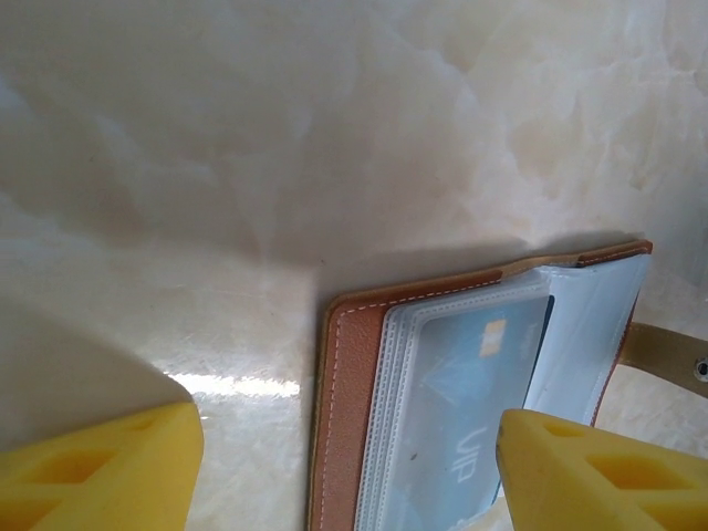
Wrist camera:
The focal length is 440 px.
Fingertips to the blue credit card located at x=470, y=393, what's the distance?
Around 50 mm to the blue credit card located at x=470, y=393.
